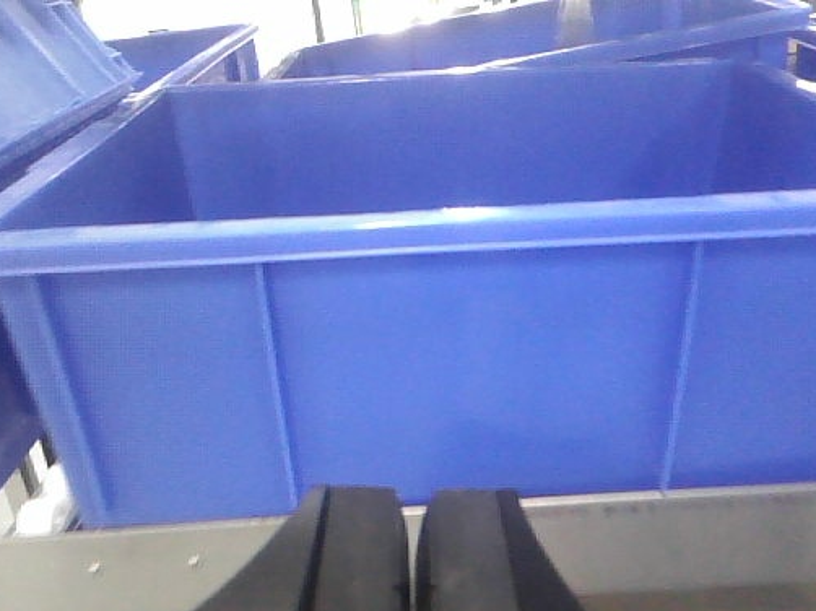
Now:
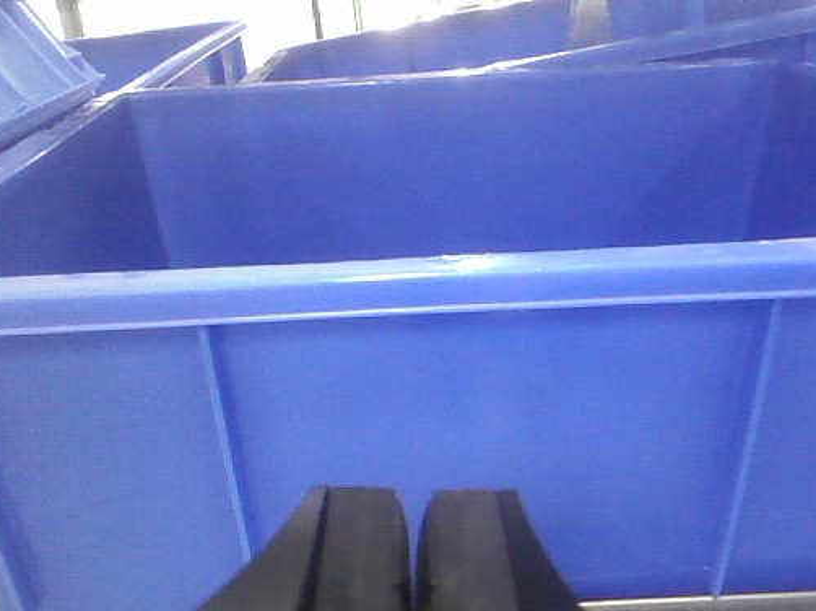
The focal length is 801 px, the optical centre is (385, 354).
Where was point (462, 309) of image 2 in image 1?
[457, 248]
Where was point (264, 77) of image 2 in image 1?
[281, 74]
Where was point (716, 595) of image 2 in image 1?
[664, 490]
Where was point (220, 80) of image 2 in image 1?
[236, 77]
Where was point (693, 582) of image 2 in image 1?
[643, 478]
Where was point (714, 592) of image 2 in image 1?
[662, 487]
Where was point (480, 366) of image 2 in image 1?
[471, 297]
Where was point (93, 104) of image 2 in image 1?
[134, 98]
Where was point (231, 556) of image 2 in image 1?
[272, 457]
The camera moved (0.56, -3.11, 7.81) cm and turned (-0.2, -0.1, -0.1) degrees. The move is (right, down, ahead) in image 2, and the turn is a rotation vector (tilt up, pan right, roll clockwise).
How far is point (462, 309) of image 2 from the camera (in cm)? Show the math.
Match in image 1: (457, 248)
Lens distortion: small
Corrected for the turn = (457, 248) rotated by (0.2, 0.1, 0.1) degrees = (459, 245)
Shift in y = 245 - 309 = -64 px
Pixels from centre = 245 - 354 = -109 px
Depth = (focal length * move down - pixels from centre * move ahead) / shift = (801 * (-3.11) - (-109) * 7.81) / (-64) = (-2491.11 - (-851.29)) / (-64) = -1639.82 / (-64) = 25.6 cm
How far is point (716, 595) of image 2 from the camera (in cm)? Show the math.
Match in image 1: (664, 490)
Lens distortion: small
Corrected for the turn = (664, 490) rotated by (0.2, 0.1, 0.1) degrees = (665, 488)
Shift in y = 488 - 595 = -107 px
Pixels from centre = 488 - 354 = 134 px
Depth = (focal length * move down - pixels from centre * move ahead) / shift = (801 * (-3.11) - 134 * 7.81) / (-107) = (-2491.11 - 1046.54) / (-107) = -3537.65 / (-107) = 33.1 cm
